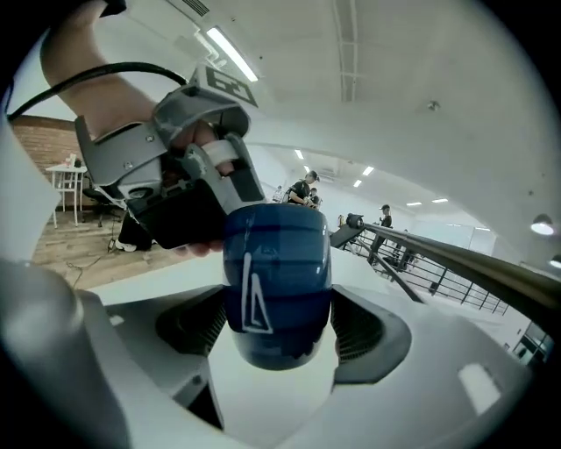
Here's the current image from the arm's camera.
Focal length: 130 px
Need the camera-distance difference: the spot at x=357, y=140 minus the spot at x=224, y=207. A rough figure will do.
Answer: The spot at x=357, y=140 is more remote from the camera than the spot at x=224, y=207 by 7 ft.
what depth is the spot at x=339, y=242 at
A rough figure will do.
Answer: From the lens, the spot at x=339, y=242 is about 4 ft away.
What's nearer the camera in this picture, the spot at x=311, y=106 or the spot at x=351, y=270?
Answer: Of the spot at x=311, y=106 and the spot at x=351, y=270, the lower depth value goes to the spot at x=351, y=270.
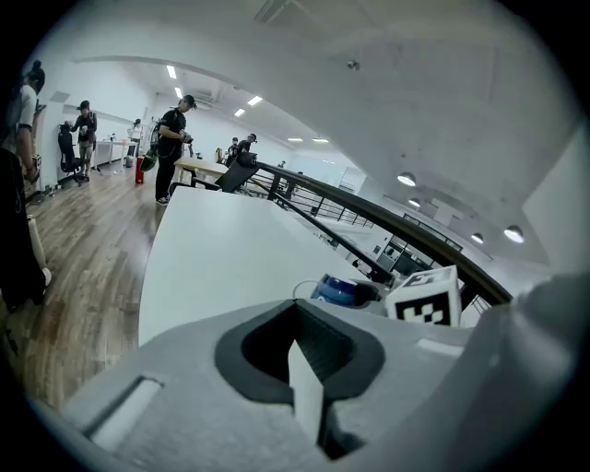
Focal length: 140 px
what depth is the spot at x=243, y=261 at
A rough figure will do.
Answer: From the lens, the spot at x=243, y=261 is about 1 ft away.
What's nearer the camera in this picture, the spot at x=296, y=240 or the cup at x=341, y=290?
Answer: Of the spot at x=296, y=240 and the cup at x=341, y=290, the lower depth value goes to the cup at x=341, y=290.
